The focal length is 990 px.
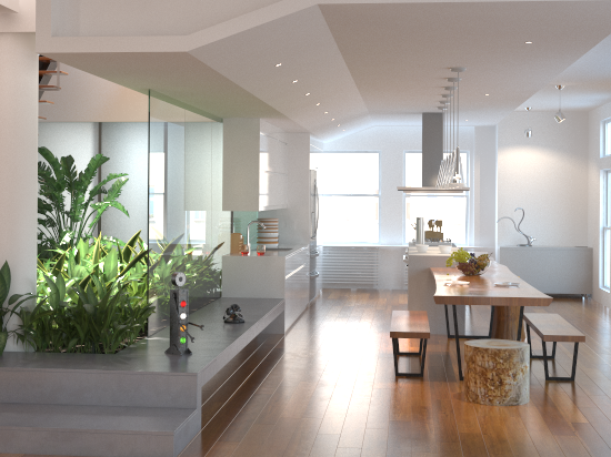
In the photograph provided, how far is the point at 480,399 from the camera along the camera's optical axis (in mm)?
6975

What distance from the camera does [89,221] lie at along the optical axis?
1124 centimetres

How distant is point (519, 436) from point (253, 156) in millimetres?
5086

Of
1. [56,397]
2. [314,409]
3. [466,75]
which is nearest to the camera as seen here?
[56,397]

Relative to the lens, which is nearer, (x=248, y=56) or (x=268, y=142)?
(x=248, y=56)

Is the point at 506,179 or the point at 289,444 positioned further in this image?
the point at 506,179

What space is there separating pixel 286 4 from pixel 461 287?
353cm

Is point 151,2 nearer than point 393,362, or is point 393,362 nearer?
point 151,2

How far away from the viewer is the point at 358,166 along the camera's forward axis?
15.5 metres

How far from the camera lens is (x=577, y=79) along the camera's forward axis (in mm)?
10370

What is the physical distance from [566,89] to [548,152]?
10.6 feet

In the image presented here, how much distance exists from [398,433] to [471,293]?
6.25 ft

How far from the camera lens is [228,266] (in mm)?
10421

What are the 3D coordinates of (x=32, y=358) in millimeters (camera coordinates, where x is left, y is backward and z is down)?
(1796, -6519, 858)

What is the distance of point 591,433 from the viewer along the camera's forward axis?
243 inches

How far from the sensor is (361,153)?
15.5 metres

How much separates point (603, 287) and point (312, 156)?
438cm

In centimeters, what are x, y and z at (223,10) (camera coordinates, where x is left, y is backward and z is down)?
(47, -559, -125)

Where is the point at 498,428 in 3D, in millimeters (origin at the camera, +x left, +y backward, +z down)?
(-1214, -6260, 1260)

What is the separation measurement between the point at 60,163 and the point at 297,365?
361cm

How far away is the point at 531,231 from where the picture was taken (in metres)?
14.6

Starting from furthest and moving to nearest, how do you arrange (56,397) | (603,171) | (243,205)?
(603,171)
(243,205)
(56,397)

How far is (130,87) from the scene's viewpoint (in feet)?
24.2
